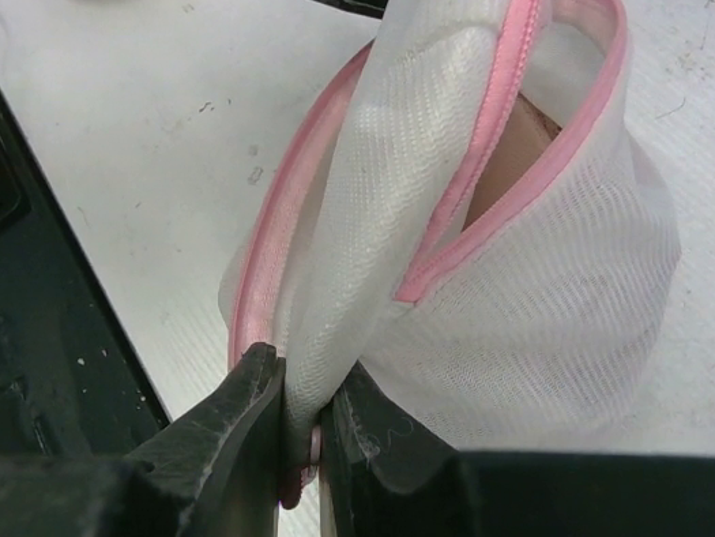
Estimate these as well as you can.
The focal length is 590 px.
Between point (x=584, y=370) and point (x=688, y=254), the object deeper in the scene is point (x=688, y=254).
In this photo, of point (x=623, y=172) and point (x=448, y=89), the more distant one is point (x=623, y=172).
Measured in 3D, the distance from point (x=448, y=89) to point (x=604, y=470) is 0.07 m.
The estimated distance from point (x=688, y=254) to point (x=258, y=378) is 0.24 m.
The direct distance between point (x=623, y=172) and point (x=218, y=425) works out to 0.11 m.
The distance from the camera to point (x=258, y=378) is 0.11 m.
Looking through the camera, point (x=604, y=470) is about 0.03 m away.
